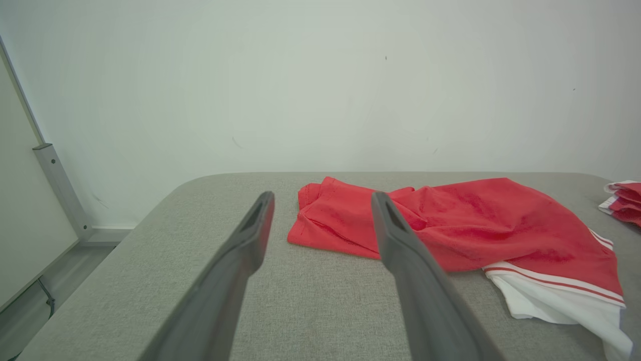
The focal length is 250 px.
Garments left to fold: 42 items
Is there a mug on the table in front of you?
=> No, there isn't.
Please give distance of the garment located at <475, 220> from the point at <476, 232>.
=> Straight line: 3.1 centimeters.
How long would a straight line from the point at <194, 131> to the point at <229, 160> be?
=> It's about 11.7 centimeters.
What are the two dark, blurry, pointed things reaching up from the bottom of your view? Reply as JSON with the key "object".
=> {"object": "gripper fingers"}
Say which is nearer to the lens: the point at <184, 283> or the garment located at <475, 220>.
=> I'd say the point at <184, 283>.
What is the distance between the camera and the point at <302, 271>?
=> Approximately 28.1 centimeters.
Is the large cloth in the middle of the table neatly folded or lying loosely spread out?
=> It is lying loosely spread out and crumpled.
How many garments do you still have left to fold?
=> 42 items
